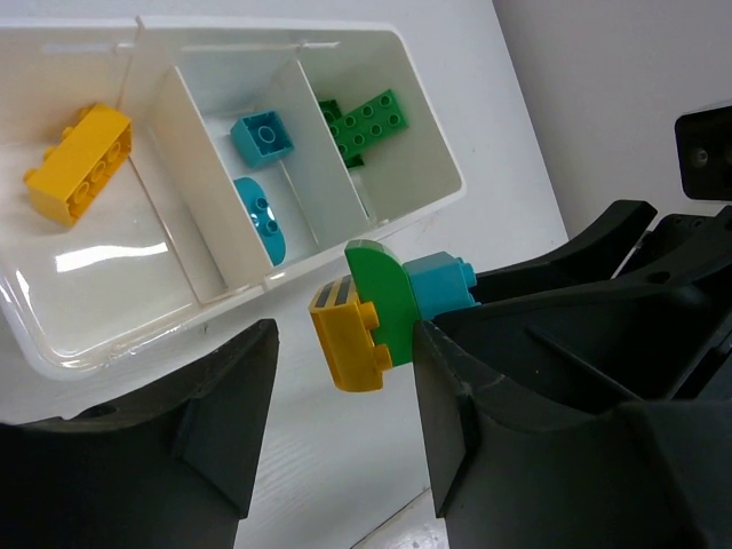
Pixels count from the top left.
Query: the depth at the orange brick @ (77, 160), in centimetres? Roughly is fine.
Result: 23 centimetres
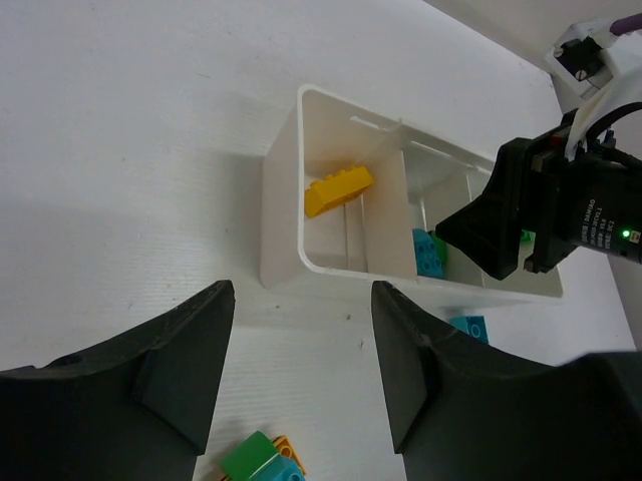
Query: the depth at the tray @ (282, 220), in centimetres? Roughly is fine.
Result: 27 centimetres
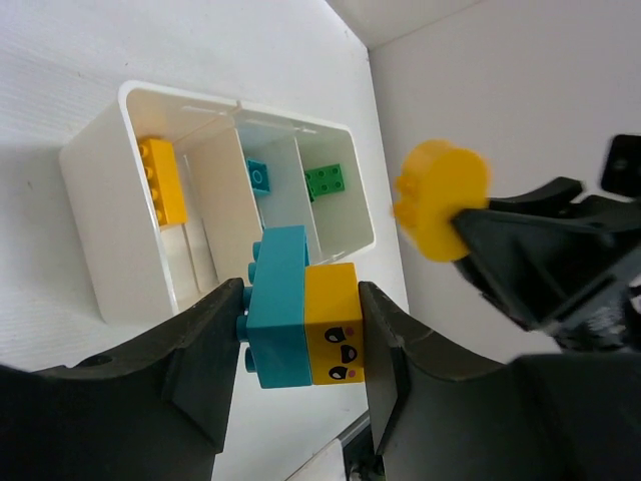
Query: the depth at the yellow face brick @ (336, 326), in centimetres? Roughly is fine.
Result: 12 centimetres
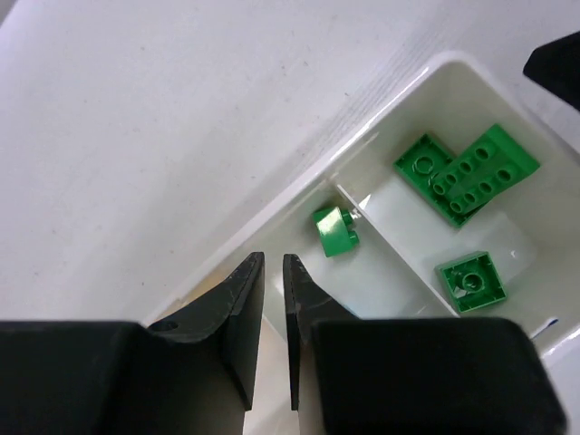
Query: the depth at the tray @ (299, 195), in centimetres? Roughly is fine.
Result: 22 centimetres
